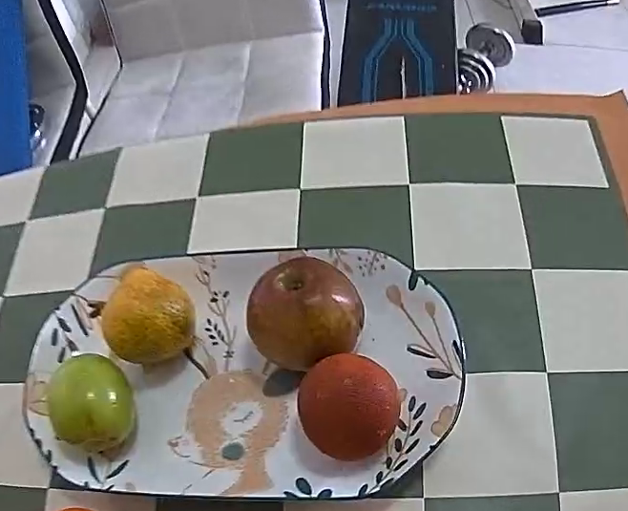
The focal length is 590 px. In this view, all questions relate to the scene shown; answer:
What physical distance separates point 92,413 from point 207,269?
0.399 ft

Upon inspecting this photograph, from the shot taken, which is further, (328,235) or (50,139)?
(50,139)

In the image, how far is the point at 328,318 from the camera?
30.8cm

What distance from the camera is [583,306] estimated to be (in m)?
0.35

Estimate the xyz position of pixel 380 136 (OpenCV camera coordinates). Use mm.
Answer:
(51, -95, 458)

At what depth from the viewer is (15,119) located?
90.7 centimetres

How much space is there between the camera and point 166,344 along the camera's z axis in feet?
1.09

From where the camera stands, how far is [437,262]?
38.7 centimetres

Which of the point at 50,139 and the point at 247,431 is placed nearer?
the point at 247,431

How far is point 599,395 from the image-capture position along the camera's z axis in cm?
32.0

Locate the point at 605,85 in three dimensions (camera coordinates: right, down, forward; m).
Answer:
(0.822, -0.529, 1.513)

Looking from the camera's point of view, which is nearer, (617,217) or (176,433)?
(176,433)

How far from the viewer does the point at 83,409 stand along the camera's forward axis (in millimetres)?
302

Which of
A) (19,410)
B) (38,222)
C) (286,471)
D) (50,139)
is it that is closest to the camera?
(286,471)

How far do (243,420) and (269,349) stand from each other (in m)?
0.05

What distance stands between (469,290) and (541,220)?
8.2cm

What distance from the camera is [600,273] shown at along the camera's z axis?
1.205 feet

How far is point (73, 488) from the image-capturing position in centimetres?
33.1

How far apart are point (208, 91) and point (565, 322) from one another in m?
0.80

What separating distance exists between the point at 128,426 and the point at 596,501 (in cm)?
27.4

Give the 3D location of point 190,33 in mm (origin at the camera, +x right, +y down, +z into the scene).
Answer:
(-231, -428, 1049)

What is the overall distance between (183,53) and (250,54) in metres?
0.14

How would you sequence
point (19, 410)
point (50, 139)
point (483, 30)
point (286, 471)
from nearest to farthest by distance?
point (286, 471), point (19, 410), point (50, 139), point (483, 30)
